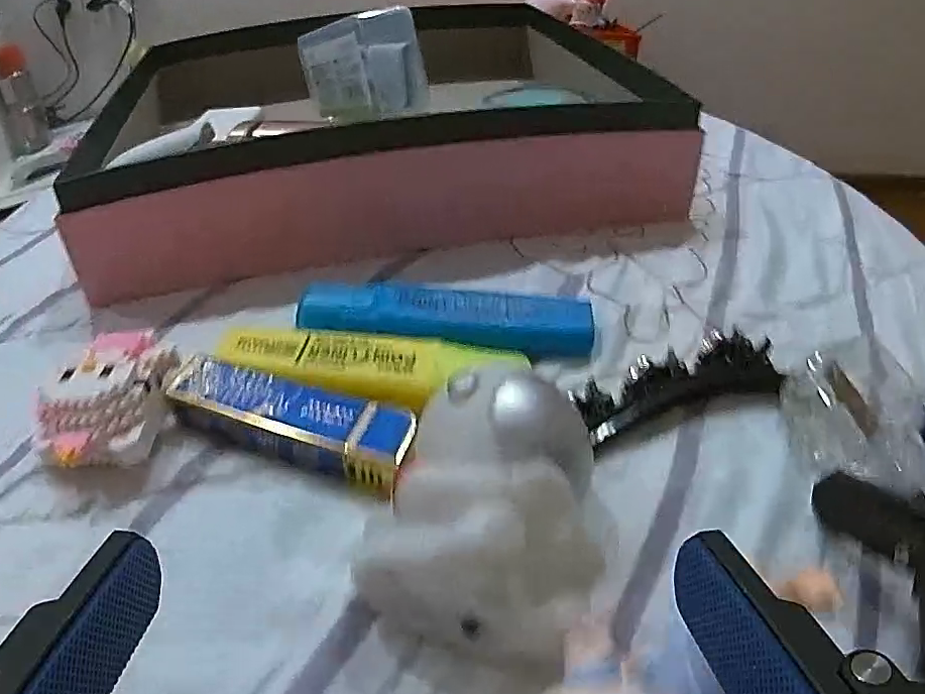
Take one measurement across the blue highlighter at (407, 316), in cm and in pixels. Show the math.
Physical size: about 10.3 cm
Endpoints: (296, 308), (595, 330)
Size in pixels = sqrt((595 - 296)^2 + (330 - 308)^2) = 300 px
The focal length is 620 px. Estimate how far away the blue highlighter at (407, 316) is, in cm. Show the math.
Depth = focal length * physical size / size in pixels = 620 * 10.3 / 300 = 21.3 cm
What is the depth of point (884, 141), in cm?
170.3
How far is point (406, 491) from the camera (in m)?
0.121
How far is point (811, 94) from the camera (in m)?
1.552
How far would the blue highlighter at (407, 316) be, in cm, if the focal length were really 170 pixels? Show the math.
Depth = focal length * physical size / size in pixels = 170 * 10.3 / 300 = 5.8 cm
